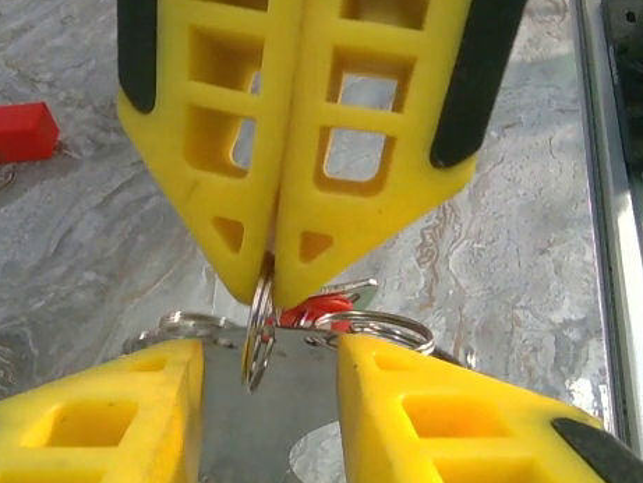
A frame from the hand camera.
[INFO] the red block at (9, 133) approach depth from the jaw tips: 0.269 m
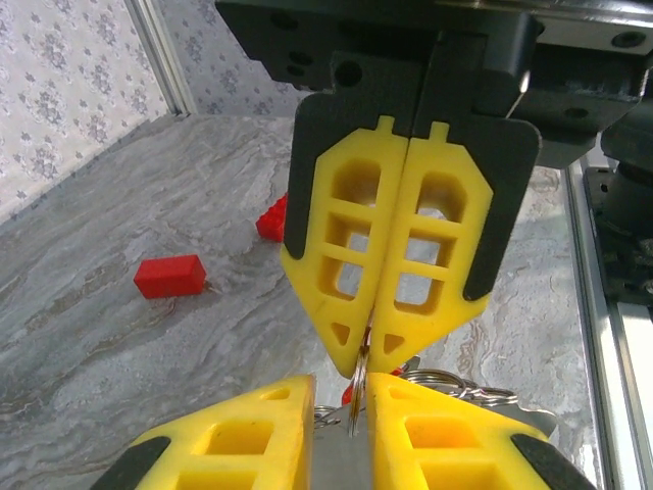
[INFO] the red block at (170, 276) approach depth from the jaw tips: 0.269 m
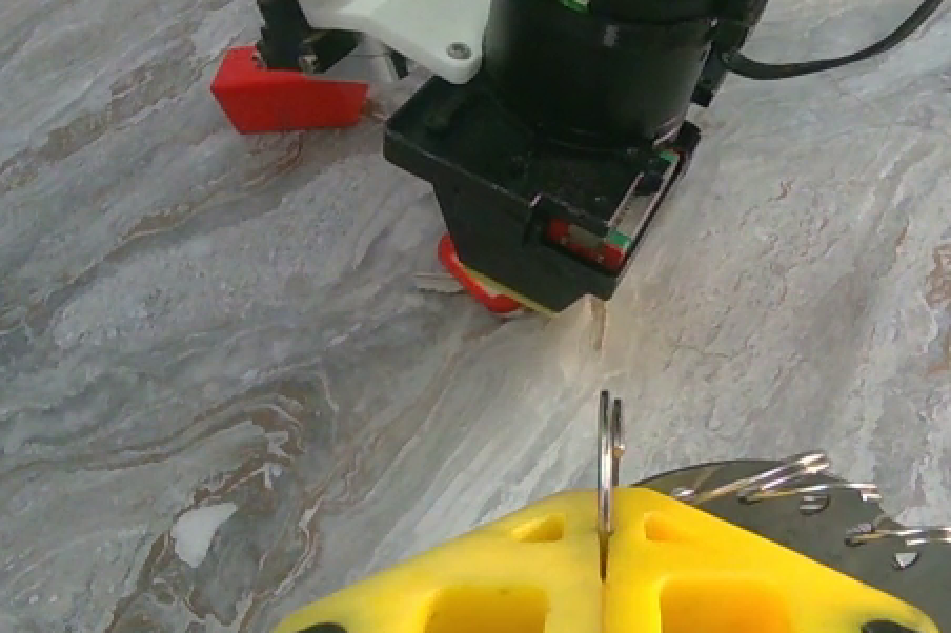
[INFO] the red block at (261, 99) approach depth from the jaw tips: 0.291 m
